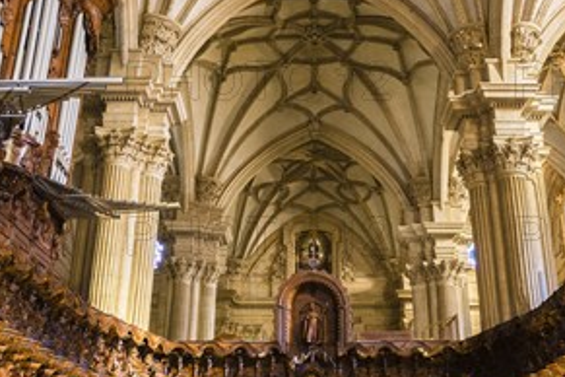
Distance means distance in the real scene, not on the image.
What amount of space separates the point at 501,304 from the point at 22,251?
28.2 feet

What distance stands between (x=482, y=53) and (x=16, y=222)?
395 inches

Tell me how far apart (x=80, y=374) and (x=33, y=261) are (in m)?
2.26

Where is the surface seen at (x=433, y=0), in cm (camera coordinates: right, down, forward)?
(343, -424, 1621)

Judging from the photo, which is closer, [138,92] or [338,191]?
[138,92]

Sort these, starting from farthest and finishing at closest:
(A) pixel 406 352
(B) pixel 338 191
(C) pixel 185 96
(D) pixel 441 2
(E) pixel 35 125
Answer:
(B) pixel 338 191
(C) pixel 185 96
(D) pixel 441 2
(A) pixel 406 352
(E) pixel 35 125

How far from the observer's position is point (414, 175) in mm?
23020

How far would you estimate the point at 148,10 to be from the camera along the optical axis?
603 inches

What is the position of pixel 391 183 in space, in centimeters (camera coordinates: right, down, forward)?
(360, -18, 2415)

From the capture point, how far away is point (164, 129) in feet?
47.7

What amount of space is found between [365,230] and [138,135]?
727 inches

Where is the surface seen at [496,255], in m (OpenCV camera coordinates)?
(3.99, 1.24, 13.64)

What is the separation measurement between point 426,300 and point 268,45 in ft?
29.0

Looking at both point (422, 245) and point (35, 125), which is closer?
point (35, 125)

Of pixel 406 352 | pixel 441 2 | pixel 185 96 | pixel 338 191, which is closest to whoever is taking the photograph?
pixel 406 352

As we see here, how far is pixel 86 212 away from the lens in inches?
402

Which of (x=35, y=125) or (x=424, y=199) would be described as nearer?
(x=35, y=125)

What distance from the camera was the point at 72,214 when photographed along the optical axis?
1017 centimetres

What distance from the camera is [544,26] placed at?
14.7m

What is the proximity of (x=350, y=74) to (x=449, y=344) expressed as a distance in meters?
11.7

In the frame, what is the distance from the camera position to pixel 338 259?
31183 millimetres

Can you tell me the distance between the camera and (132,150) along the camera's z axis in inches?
544

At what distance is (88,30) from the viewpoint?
11.3 metres
